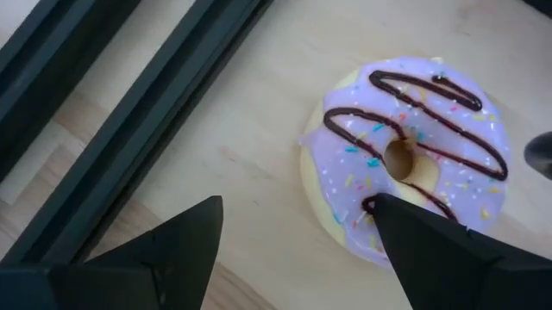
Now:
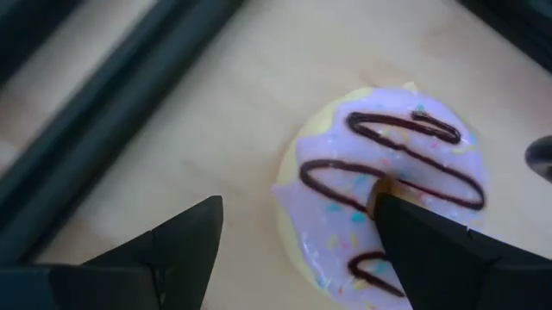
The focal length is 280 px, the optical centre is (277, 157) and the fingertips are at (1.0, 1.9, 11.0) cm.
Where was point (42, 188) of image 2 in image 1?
[106, 174]
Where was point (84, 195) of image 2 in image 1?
[138, 181]
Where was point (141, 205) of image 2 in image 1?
[185, 189]
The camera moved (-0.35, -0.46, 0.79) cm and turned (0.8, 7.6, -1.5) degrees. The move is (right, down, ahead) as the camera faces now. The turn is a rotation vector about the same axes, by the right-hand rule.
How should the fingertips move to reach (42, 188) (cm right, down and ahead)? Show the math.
Match in image 1: (106, 174)
Lens distortion: small
Corrected for the turn = (106, 174) rotated by (-0.8, -7.6, 1.5) degrees = (49, 174)
Disparity in y = 174 - 188 = -14 px
Pixels from centre = 174 - 157 = 17 px
Depth = (focal length · move down - pixels from centre · move ahead) / disparity = (280 · (-0.46) - 17 · 0.79) / (-14) = (-128.8 - 13.43) / (-14) = -142.23 / (-14) = 10.2 cm
Right of the camera = (x - centre x) · depth / focal length = (42 - 277) · 10.2 / 280 = -8.6 cm
Down from the camera = (y - centre y) · depth / focal length = (188 - 157) · 10.2 / 280 = 1.1 cm
From the fingertips = (right, down, depth) - fingertips = (-8.6, 1.1, 10.2) - (1.0, 1.9, 11.0) = (-9.6, -0.8, -0.8) cm
If I closed now, would that point be between the fingertips? no
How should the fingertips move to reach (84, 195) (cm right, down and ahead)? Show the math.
Match in image 1: (138, 181)
Lens distortion: small, but the point shifts too little to triangulate reliably
Estimated depth ≈ 11.1 cm
Right of the camera = (x - centre x) · depth / focal length = (84 - 277) · 11.1 / 280 = -7.7 cm
Down from the camera = (y - centre y) · depth / focal length = (195 - 157) · 11.1 / 280 = 1.5 cm
From the fingertips = (right, down, depth) - fingertips = (-7.7, 1.5, 11.1) - (1.0, 1.9, 11.0) = (-8.7, -0.4, 0.1) cm
If I closed now, would that point be between the fingertips? no
